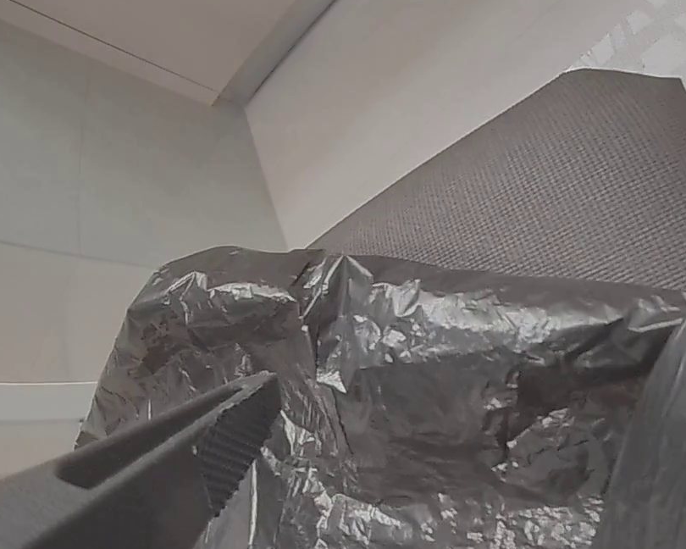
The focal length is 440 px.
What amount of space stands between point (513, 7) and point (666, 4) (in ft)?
0.842

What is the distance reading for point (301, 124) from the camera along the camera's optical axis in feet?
3.046

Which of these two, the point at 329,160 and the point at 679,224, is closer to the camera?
the point at 679,224

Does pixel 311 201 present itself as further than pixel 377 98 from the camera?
Yes

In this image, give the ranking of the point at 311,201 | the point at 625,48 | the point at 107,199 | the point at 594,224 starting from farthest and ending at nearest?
the point at 311,201
the point at 107,199
the point at 625,48
the point at 594,224

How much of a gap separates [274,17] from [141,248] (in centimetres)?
54.3

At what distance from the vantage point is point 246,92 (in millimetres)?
1050

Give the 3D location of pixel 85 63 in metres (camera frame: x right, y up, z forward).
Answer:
(-0.532, 0.375, 0.779)

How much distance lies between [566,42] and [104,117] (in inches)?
31.76

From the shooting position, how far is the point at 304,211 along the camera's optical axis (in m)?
0.891

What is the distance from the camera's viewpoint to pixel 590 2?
1.628 ft

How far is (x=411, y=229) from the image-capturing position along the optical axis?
15.5cm

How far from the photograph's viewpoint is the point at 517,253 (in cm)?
12.4

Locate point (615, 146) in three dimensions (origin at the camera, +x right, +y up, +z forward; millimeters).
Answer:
(79, 36, 107)

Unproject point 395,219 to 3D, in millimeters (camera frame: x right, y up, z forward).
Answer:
(19, 20, 163)

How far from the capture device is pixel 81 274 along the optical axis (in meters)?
0.599

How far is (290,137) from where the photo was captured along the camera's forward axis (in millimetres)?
947

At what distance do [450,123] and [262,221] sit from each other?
0.433 meters

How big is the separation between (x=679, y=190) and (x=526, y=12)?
652mm

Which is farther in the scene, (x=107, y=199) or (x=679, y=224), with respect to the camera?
(x=107, y=199)

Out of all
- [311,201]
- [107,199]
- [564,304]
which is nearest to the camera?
[564,304]

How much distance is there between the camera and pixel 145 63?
845mm

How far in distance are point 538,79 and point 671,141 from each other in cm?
56.4
